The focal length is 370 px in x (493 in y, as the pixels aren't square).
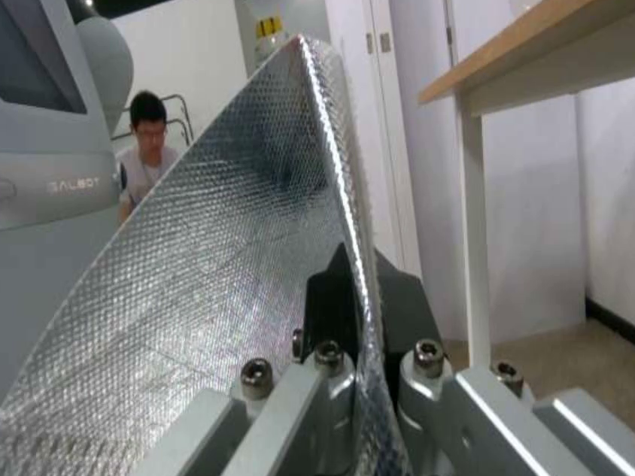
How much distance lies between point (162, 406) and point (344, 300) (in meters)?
0.103

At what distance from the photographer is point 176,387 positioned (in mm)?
169

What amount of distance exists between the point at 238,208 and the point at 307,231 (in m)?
0.033

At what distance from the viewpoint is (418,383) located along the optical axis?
0.091 meters

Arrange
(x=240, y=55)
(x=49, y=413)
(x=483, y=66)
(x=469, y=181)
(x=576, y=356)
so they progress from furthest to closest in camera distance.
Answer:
(x=240, y=55)
(x=576, y=356)
(x=469, y=181)
(x=483, y=66)
(x=49, y=413)

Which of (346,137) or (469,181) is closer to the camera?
(346,137)

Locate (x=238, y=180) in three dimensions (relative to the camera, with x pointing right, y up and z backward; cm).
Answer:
(-3.6, 1.9, -16.8)

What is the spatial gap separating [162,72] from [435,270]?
2795 mm

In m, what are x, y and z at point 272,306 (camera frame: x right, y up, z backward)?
(-0.022, -0.025, -0.179)

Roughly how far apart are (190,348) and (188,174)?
0.061 metres

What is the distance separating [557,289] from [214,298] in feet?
4.797

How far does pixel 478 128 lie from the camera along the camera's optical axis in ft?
2.657

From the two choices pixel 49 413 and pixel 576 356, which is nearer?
pixel 49 413

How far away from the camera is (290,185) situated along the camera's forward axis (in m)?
0.168

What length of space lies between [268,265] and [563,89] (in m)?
0.454

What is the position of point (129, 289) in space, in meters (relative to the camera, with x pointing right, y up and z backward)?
(-0.083, -0.017, -0.163)

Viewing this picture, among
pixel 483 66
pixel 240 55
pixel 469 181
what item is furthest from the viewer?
pixel 240 55

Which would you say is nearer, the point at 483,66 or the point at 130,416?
the point at 130,416

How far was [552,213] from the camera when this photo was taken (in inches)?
49.50

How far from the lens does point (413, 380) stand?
0.091 m

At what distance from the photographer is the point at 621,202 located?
110.9cm

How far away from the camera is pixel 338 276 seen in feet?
0.404

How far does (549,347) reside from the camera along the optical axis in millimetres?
1238
